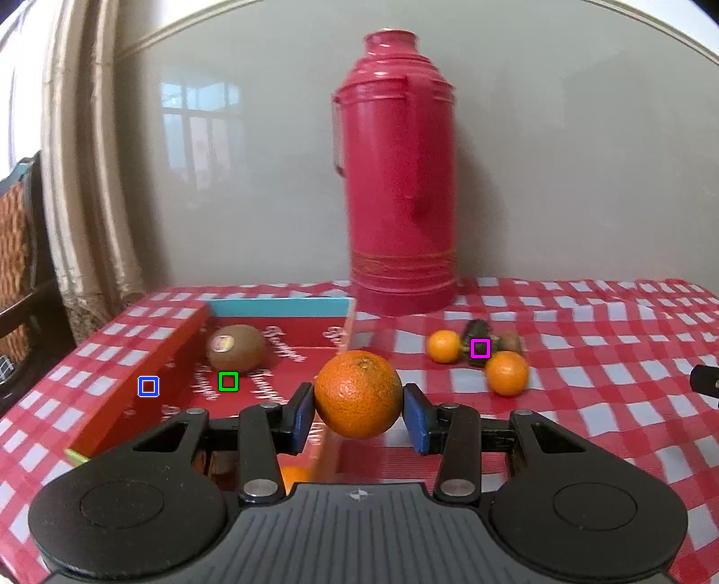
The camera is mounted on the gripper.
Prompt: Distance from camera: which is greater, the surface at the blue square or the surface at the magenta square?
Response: The surface at the magenta square.

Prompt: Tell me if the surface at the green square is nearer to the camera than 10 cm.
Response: Nope.

